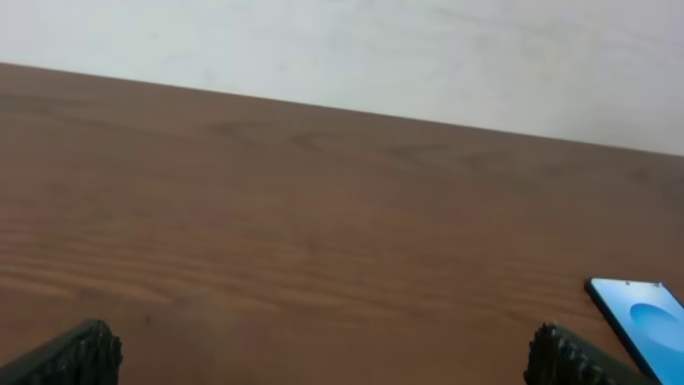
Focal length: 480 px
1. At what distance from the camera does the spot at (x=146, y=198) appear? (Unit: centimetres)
Close to 38.7 cm.
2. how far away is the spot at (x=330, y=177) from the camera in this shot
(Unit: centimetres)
47.5 cm.
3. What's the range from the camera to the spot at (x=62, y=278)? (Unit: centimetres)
Around 30.2 cm.
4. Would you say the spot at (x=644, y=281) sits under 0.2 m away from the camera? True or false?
false
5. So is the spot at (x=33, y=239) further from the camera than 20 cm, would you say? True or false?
true
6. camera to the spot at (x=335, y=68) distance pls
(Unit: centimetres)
Roughly 59.0 cm.
